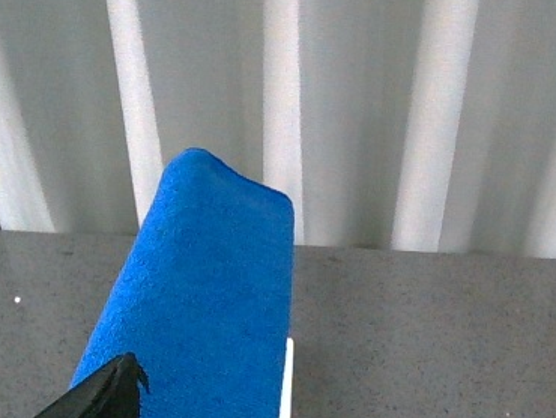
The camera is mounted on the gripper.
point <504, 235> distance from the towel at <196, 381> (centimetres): 53
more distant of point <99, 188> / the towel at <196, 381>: point <99, 188>
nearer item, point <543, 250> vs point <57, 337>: point <57, 337>
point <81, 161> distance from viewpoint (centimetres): 68
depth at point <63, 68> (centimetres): 63
